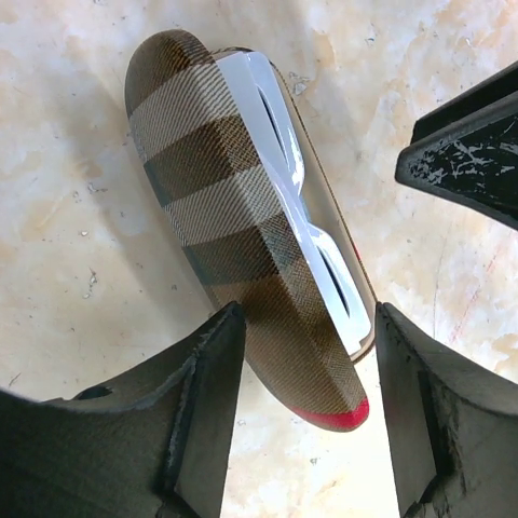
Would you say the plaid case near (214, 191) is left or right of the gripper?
left
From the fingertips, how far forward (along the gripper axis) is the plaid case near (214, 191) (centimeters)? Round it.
2
